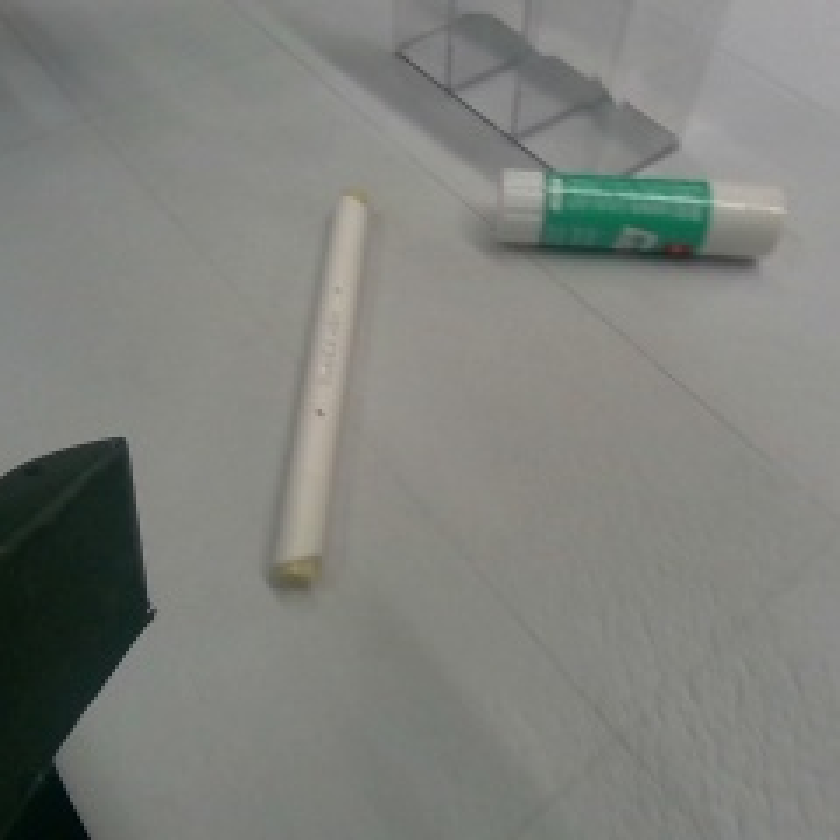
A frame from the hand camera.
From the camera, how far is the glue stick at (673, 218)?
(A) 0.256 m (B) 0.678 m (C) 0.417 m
(A) 0.256 m
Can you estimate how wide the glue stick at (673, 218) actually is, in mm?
23 mm
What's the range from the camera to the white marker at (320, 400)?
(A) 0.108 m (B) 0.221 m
(B) 0.221 m
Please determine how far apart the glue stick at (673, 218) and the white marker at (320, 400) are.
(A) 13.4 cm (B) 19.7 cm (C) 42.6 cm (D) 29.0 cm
(A) 13.4 cm
